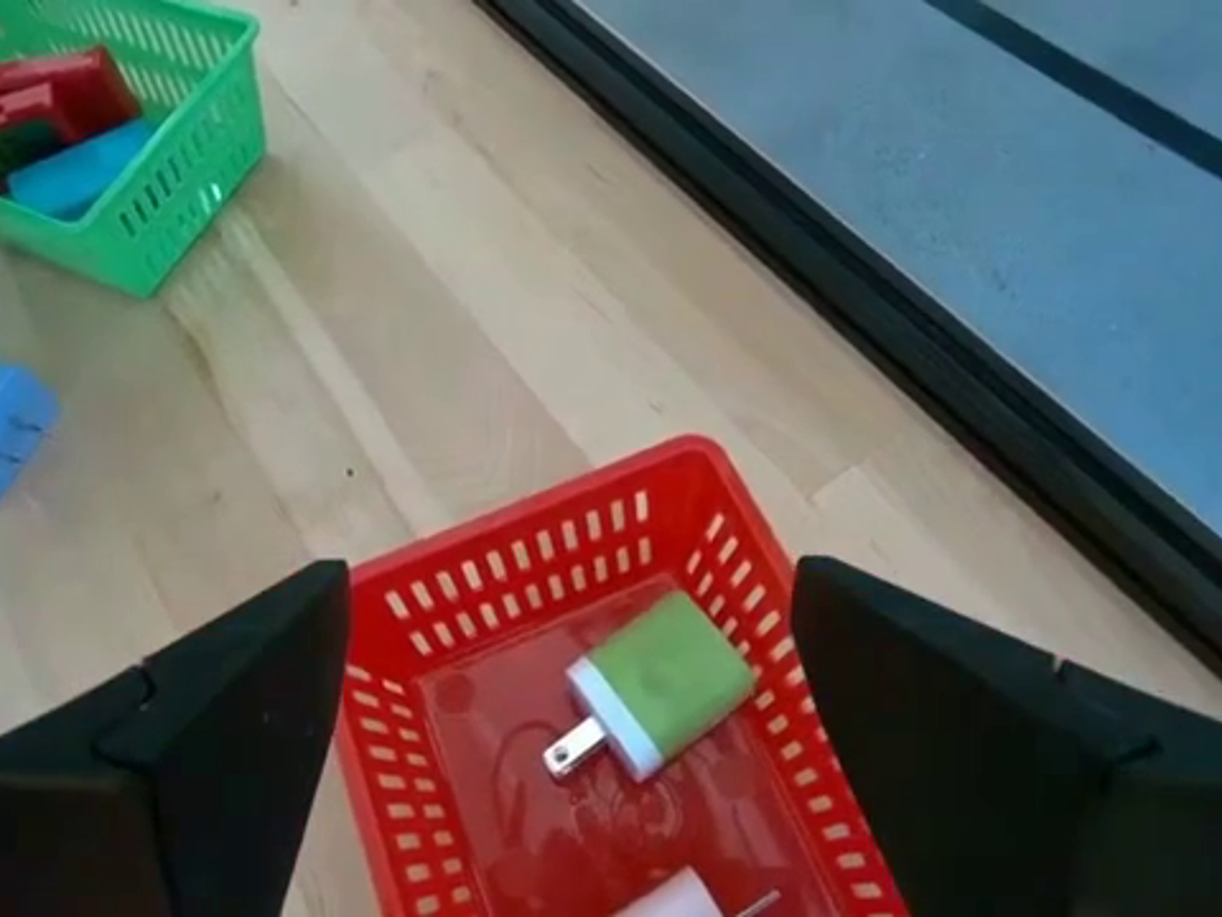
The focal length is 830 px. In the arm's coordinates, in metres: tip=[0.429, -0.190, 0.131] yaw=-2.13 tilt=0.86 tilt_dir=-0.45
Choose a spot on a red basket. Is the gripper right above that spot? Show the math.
Red basket: at (502, 750)
Spot straight below the gripper: (603, 753)
Offset right in the image ~ -0.029 m
Offset up in the image ~ 0.002 m
Image right, in the arm's axes = (cos(yaw), sin(yaw)) = (cos(-2.13), sin(-2.13)) = (-0.531, -0.848)
Image up, in the arm's axes = (-sin(yaw), cos(yaw)) = (0.848, -0.531)
Move = offset right * image right + offset up * image up = -0.029 * (-0.531, -0.848) + 0.002 * (0.848, -0.531) = (0.017, 0.024) m
Target = tip + move = (0.429, -0.190) + (0.017, 0.024) = (0.446, -0.166) m
Length of the move = sqrt(0.017**2 + 0.024**2) = 0.029 m
Lined up (within 0.02 m)? 0.029 >= 0.02, so no
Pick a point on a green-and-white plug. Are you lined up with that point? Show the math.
Green-and-white plug: at (658, 683)
Spot straight below the gripper: (603, 753)
Offset right in the image ~ 0.015 m
Offset up in the image ~ 0.013 m
Image right, in the arm's axes = (cos(yaw), sin(yaw)) = (cos(-2.13), sin(-2.13)) = (-0.531, -0.848)
Image up, in the arm's axes = (-sin(yaw), cos(yaw)) = (0.848, -0.531)
Move = offset right * image right + offset up * image up = 0.015 * (-0.531, -0.848) + 0.013 * (0.848, -0.531) = (0.003, -0.020) m
Target = tip + move = (0.429, -0.190) + (0.003, -0.020) = (0.432, -0.210) m
Length of the move = sqrt(0.003**2 + (-0.020)**2) = 0.02022 m
Lined up (within 0.02 m)? 0.02022 >= 0.02, so no
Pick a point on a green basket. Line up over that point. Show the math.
Green basket: at (72, 126)
Spot straight below the gripper: (603, 753)
Offset right in the image ~ -0.210 m
Offset up in the image ~ 0.250 m
Image right, in the arm's axes = (cos(yaw), sin(yaw)) = (cos(-2.13), sin(-2.13)) = (-0.531, -0.848)
Image up, in the arm's axes = (-sin(yaw), cos(yaw)) = (0.848, -0.531)
Move = offset right * image right + offset up * image up = -0.210 * (-0.531, -0.848) + 0.250 * (0.848, -0.531) = (0.324, 0.045) m
Target = tip + move = (0.429, -0.190) + (0.324, 0.045) = (0.753, -0.145) m
Length of the move = sqrt(0.324**2 + 0.045**2) = 0.327 m
Lined up already (within 0.02 m)? 0.327 >= 0.02, so no
